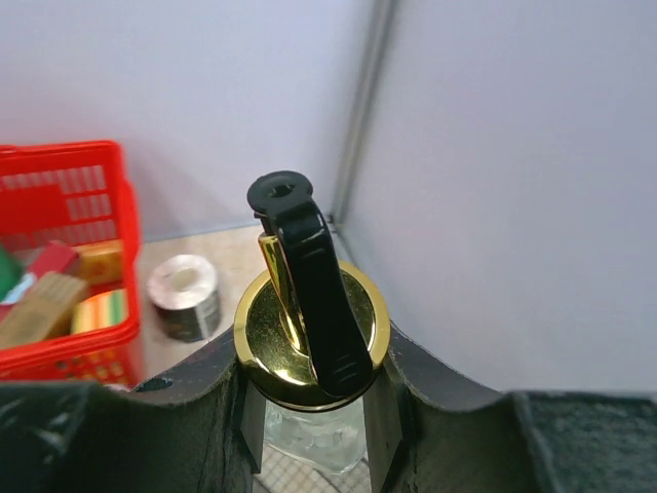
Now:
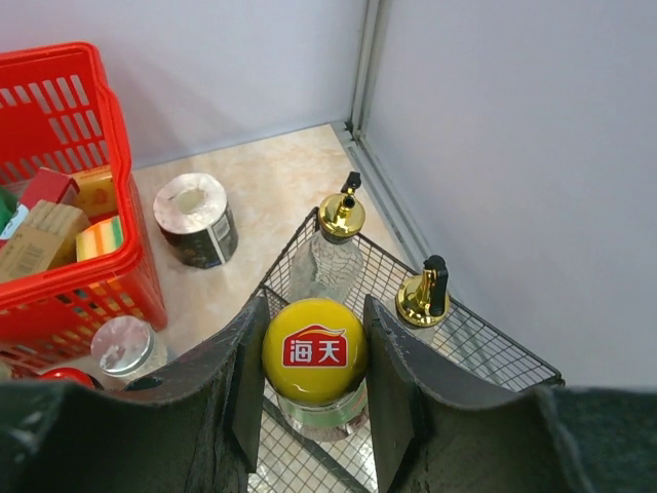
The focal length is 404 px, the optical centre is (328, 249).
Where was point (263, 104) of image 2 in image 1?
hidden
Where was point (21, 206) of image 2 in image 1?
[27, 274]
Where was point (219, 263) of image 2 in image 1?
[202, 338]
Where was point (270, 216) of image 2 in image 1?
hidden
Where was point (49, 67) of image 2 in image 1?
[76, 158]
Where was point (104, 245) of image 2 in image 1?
[102, 317]
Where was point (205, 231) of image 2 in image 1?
[194, 308]
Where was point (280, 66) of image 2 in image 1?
[275, 166]
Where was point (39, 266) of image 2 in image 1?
[39, 331]
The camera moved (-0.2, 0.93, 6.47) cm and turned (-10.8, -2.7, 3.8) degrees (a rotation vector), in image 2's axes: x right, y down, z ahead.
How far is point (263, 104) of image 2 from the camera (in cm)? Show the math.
Same point in image 1: hidden, so can't triangulate
Estimated depth ≈ 70.0 cm
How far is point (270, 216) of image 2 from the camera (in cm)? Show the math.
Same point in image 1: hidden, so can't triangulate
Estimated depth ≈ 65.7 cm
